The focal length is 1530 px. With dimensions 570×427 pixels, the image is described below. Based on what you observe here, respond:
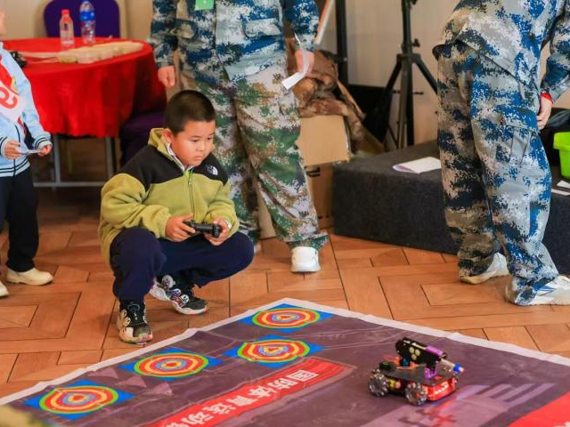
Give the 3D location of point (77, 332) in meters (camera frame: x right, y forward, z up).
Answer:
(-0.61, 4.46, -0.35)

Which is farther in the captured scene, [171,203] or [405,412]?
[171,203]

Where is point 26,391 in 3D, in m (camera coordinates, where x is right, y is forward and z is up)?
(-0.63, 3.72, -0.44)

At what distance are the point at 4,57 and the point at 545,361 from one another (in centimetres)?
207

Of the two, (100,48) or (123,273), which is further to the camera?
(100,48)

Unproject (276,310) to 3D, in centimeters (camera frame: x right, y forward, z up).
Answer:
(-3, 458, -29)

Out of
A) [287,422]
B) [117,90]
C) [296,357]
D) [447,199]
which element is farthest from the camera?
[117,90]

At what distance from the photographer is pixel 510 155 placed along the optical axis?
4.34 m

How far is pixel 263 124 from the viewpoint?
17.0ft

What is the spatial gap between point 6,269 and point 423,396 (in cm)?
247

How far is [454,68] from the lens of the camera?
14.5ft

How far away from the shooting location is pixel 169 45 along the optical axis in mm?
5372

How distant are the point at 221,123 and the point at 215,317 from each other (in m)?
0.94

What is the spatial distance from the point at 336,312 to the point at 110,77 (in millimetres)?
2135

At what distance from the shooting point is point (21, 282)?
5.26 meters

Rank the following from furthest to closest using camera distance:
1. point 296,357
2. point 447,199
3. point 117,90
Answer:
1. point 117,90
2. point 447,199
3. point 296,357

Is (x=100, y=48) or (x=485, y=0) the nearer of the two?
(x=485, y=0)

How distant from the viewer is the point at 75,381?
150 inches

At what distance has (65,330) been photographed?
4.50 meters

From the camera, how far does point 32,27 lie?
8.93 m

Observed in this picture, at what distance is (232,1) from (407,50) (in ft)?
6.30

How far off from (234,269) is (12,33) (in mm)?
4773

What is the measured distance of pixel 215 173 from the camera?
452cm
